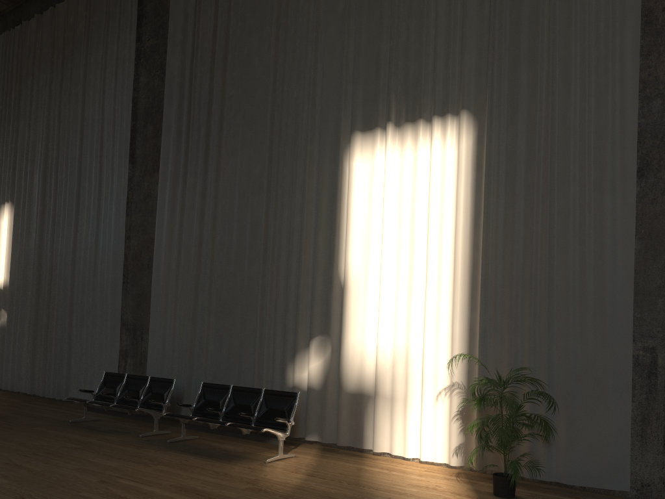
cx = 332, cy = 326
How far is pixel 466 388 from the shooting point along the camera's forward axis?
6.94m

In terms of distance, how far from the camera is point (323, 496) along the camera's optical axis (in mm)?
5510

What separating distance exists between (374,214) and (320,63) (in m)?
2.60

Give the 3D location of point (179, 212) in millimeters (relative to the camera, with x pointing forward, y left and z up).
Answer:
(9890, 2650, 1985)

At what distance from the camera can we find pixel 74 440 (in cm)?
775

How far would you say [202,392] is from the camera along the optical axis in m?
8.34

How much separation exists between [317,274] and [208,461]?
118 inches

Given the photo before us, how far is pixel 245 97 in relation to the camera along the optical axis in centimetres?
920

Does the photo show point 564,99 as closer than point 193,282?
Yes

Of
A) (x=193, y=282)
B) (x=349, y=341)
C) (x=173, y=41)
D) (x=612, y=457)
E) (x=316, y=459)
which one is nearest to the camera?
(x=612, y=457)

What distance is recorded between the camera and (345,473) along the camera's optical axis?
6.56 meters

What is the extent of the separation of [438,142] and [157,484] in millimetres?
5232

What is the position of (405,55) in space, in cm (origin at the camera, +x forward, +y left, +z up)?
(761, -97, 362)

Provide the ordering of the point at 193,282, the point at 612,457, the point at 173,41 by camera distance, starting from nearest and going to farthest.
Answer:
the point at 612,457, the point at 193,282, the point at 173,41

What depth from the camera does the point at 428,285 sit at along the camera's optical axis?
7.21 metres

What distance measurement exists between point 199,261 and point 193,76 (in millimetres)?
3247

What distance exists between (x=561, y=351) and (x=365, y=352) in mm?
2493

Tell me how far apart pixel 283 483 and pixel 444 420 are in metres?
2.24

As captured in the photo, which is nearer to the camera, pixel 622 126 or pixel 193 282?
pixel 622 126

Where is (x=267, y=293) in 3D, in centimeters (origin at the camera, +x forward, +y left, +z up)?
(867, 98, 51)

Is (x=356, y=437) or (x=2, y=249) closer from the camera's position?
(x=356, y=437)

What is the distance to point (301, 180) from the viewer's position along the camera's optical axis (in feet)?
27.9

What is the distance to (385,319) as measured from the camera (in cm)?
754
